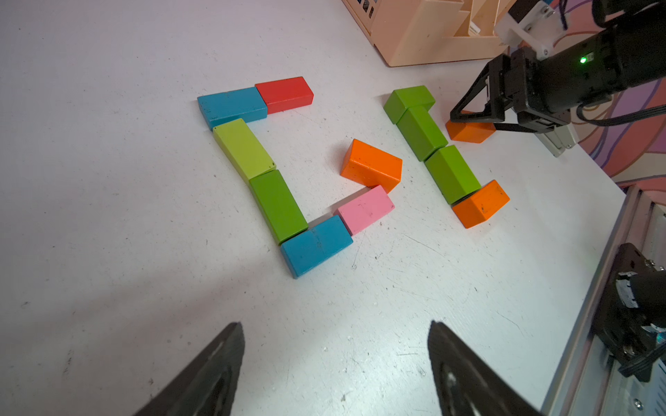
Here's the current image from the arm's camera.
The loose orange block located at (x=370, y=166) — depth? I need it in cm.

23.9 centimetres

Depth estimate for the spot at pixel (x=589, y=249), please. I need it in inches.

13.6 inches

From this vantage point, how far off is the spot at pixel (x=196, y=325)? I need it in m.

0.166 metres

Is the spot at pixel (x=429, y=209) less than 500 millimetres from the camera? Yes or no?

yes

